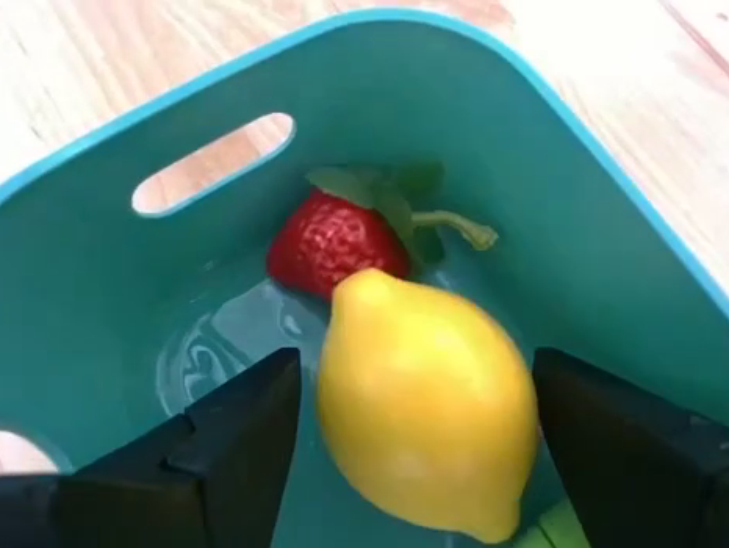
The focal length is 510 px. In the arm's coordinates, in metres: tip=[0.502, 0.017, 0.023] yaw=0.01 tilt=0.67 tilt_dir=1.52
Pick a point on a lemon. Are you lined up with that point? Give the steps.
Lemon: pixel (423, 398)
Going straight down, the gripper lands at: (423, 375)
Offset right in the image ≈ -0.002 m
Offset up in the image ≈ -0.007 m
Image right, in the arm's axes = (cos(yaw), sin(yaw)) = (cos(0.01), sin(0.01)) = (1.000, 0.010)
Image up, in the arm's axes = (-sin(yaw), cos(yaw)) = (-0.010, 1.000)
Move = offset right × image right + offset up × image up = -0.002 × (1.000, 0.010) + (-0.007) × (-0.010, 1.000) = (-0.002, -0.007) m
Target = tip + move = (0.502, 0.017) + (-0.002, -0.007) = (0.500, 0.010) m
Length of the move = √((-0.002)² + (-0.007)²) = 0.007 m
Lined up (within 0.02 m)? 0.007 < 0.02, so yes
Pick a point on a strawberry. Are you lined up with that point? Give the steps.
Strawberry: pixel (327, 243)
Going straight down, the gripper lands at: (423, 375)
Offset right in the image ≈ -0.021 m
Offset up in the image ≈ 0.030 m
Image right, in the arm's axes = (cos(yaw), sin(yaw)) = (cos(0.01), sin(0.01)) = (1.000, 0.010)
Image up, in the arm's axes = (-sin(yaw), cos(yaw)) = (-0.010, 1.000)
Move = offset right × image right + offset up × image up = -0.021 × (1.000, 0.010) + 0.030 × (-0.010, 1.000) = (-0.021, 0.030) m
Target = tip + move = (0.502, 0.017) + (-0.021, 0.030) = (0.481, 0.047) m
Length of the move = √((-0.021)² + 0.030²) = 0.037 m
Lined up (within 0.02 m)? 0.037 ≥ 0.02, so no
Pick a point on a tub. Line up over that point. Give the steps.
Tub: pixel (44, 298)
Going straight down, the gripper lands at: (423, 375)
Offset right in the image ≈ -0.070 m
Offset up in the image ≈ 0.010 m
Image right, in the arm's axes = (cos(yaw), sin(yaw)) = (cos(0.01), sin(0.01)) = (1.000, 0.010)
Image up, in the arm's axes = (-sin(yaw), cos(yaw)) = (-0.010, 1.000)
Move = offset right × image right + offset up × image up = -0.070 × (1.000, 0.010) + 0.010 × (-0.010, 1.000) = (-0.070, 0.009) m
Target = tip + move = (0.502, 0.017) + (-0.070, 0.009) = (0.432, 0.026) m
Length of the move = √((-0.070)² + 0.009²) = 0.071 m
Lined up already (within 0.02 m)? 0.071 ≥ 0.02, so no
